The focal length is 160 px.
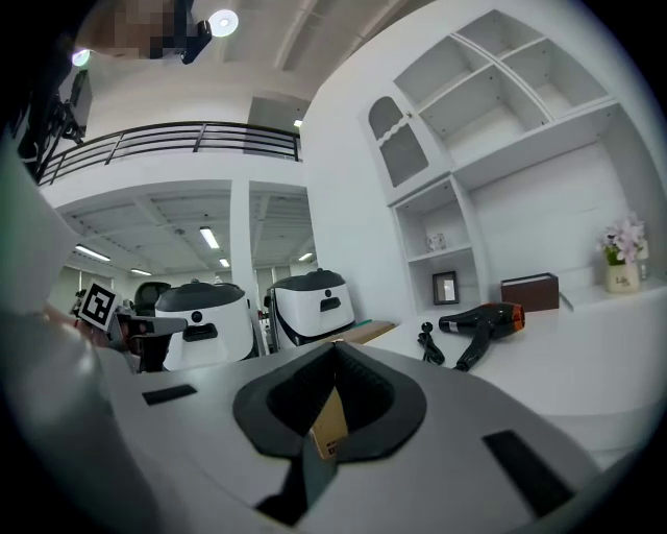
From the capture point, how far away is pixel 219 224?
2.621m

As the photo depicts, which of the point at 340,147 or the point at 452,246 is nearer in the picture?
the point at 452,246

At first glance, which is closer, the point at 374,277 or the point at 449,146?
the point at 449,146

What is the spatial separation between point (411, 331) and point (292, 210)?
9.802ft

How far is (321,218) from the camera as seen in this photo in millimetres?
1738

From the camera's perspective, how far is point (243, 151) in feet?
6.005

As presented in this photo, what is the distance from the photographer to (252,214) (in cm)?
252.9

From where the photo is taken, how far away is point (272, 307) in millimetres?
1124

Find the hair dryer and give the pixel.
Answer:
[480,321]

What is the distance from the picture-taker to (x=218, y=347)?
0.597 metres

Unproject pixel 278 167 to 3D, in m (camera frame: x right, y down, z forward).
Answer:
(-0.784, -1.347, 1.875)

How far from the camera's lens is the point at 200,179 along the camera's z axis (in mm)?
1331

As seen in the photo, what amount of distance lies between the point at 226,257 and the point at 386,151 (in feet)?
15.637

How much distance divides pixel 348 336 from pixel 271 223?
3.211m

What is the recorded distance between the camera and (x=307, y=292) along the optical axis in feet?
3.216

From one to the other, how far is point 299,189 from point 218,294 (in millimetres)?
1852

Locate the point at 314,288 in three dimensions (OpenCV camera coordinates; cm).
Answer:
(-14.2, 14.8, 100.6)

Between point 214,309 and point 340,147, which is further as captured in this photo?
point 340,147
